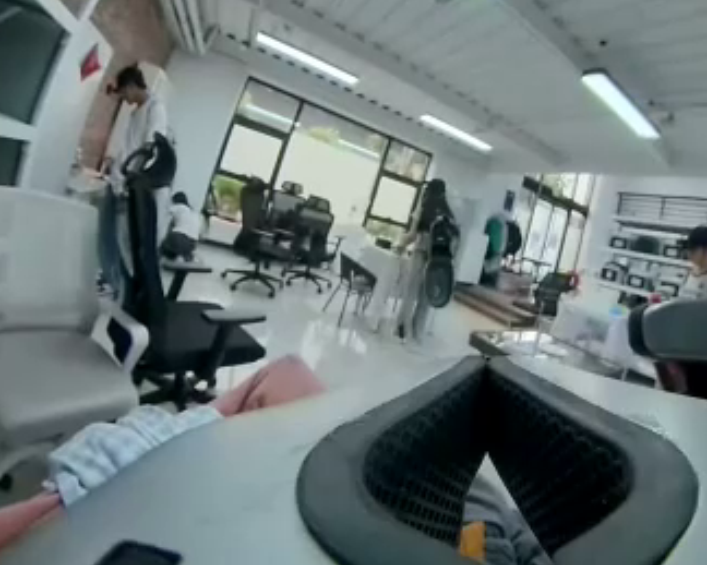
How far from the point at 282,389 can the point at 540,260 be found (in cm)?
493.0

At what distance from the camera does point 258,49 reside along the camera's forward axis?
15.195ft

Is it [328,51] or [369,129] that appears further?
[369,129]

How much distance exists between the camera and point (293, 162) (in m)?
5.54

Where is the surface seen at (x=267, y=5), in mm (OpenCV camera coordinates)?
(-1131, -2728, 2825)

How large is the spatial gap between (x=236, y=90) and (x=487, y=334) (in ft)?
17.21

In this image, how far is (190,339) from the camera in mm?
1443

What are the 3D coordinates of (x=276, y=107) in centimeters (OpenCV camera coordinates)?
(-145.3, -280.6, 526.3)

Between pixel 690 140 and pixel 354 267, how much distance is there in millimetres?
4243

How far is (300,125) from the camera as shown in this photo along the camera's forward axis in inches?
211.75

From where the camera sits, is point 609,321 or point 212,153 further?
point 212,153

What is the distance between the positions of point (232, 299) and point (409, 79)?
314.6 cm

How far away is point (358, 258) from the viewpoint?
12.140 ft

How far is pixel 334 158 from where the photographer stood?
5654 mm

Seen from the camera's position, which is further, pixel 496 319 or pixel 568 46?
pixel 496 319

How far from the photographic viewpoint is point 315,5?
2.79 m

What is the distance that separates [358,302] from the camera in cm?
392.6

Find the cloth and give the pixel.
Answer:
(123, 450)
